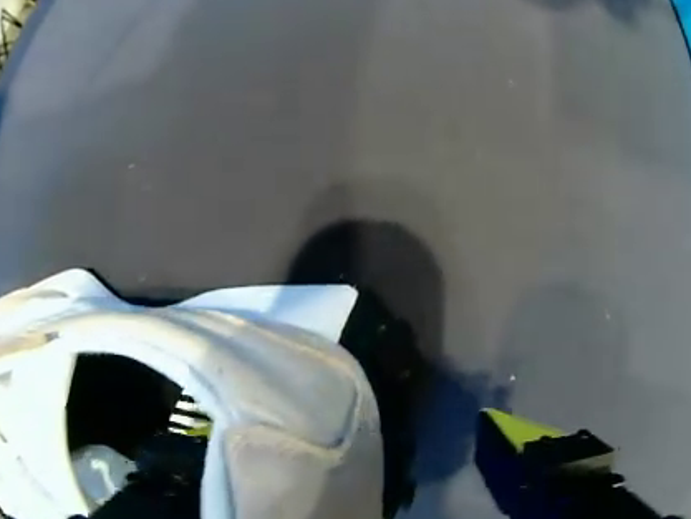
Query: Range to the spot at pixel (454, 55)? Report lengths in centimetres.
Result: The camera is 15.0 centimetres from the spot at pixel (454, 55).
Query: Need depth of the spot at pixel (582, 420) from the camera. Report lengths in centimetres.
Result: Around 14.0 centimetres.
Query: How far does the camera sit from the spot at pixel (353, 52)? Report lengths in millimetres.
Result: I'd say 154 millimetres.
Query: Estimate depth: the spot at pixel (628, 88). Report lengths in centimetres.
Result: Roughly 14.1 centimetres from the viewpoint.
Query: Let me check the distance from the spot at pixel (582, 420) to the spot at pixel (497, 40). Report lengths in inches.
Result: Looks like 8.3 inches.
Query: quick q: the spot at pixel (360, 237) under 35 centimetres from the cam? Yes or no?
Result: Yes.
